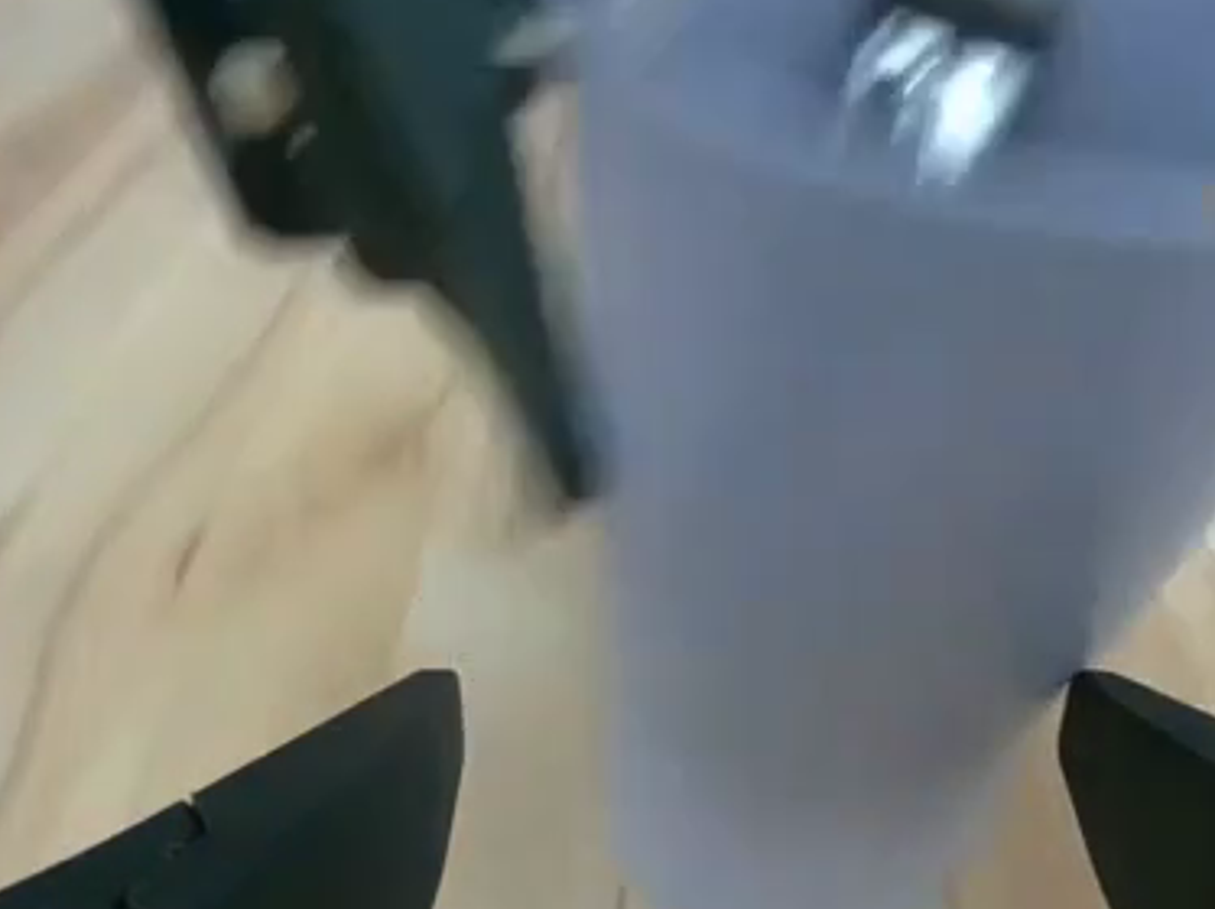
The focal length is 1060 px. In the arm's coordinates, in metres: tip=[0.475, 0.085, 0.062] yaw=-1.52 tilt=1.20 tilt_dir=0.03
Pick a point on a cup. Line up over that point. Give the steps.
Cup: at (924, 482)
Where the gripper would land: (786, 703)
Offset right in the image ≈ 0.008 m
Offset up in the image ≈ -0.001 m
Image right, in the arm's axes = (cos(yaw), sin(yaw)) = (cos(-1.52), sin(-1.52)) = (0.051, -0.999)
Image up, in the arm's axes = (-sin(yaw), cos(yaw)) = (0.999, 0.051)
Move = offset right * image right + offset up * image up = 0.008 * (0.051, -0.999) + (-0.001) * (0.999, 0.051) = (-0.001, -0.008) m
Goal = tip + move = (0.475, 0.085) + (-0.001, -0.008) = (0.474, 0.077) m
Length of the move = sqrt((-0.001)^2 + (-0.008)^2) = 0.008 m
Lined up to begin with (within 0.02 m)? 0.008 < 0.02, so yes
